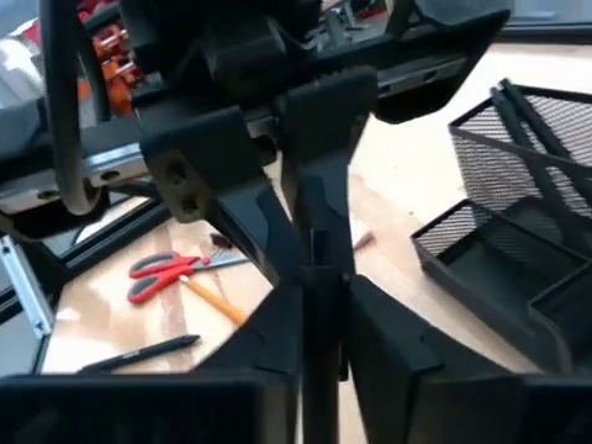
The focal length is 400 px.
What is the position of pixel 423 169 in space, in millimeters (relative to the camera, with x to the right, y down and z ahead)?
(131, -54, 416)

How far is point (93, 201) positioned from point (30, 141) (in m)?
0.030

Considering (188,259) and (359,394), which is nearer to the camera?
(359,394)

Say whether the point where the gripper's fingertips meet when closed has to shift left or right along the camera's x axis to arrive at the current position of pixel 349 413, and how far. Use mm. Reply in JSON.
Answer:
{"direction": "right", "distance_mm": 27}

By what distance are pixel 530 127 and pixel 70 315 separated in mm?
539

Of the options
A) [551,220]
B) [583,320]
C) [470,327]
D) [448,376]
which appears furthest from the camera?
[470,327]

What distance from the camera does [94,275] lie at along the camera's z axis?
0.568 meters

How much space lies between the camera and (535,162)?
210 mm

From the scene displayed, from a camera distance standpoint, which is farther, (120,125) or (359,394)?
(120,125)

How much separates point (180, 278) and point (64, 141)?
36.8 centimetres

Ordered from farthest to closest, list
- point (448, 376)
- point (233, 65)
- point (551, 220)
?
point (551, 220) > point (233, 65) > point (448, 376)

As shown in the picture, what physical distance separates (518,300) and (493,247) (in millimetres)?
51

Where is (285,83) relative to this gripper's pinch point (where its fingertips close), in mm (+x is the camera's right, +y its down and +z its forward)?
(-10, -64, 19)

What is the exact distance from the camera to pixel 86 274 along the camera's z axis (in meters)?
0.579

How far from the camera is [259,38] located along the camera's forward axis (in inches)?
4.66

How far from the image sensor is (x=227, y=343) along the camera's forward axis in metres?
0.067

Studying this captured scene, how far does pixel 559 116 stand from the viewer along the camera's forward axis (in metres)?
0.244

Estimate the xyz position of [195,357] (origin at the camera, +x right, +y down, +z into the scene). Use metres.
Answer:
(-0.088, 0.118, 0.345)

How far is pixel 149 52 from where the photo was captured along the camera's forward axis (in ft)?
0.394

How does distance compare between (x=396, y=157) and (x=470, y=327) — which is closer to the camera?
(x=470, y=327)

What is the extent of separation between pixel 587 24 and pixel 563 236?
0.370 metres

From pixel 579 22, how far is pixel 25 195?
58.4 centimetres

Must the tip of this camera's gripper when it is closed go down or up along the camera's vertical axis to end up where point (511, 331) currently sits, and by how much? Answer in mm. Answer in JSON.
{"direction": "down", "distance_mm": 44}

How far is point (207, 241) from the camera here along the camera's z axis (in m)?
0.497

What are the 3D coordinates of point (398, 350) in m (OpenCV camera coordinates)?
(0.017, 0.021, 0.065)

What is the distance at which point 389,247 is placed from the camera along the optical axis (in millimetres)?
349

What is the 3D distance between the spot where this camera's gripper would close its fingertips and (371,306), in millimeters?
27
